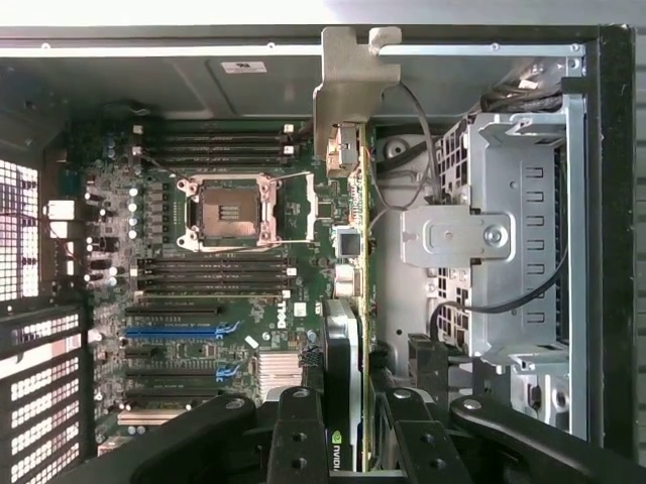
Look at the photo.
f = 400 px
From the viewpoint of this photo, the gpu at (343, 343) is 13 cm away.
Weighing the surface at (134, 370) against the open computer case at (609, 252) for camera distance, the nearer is the open computer case at (609, 252).
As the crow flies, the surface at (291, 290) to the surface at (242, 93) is 18 cm.
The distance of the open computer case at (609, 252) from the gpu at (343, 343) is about 21 cm.
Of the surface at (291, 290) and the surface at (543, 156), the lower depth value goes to the surface at (543, 156).
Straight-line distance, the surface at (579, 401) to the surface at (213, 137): 37 cm.
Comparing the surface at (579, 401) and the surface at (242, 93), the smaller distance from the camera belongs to the surface at (579, 401).
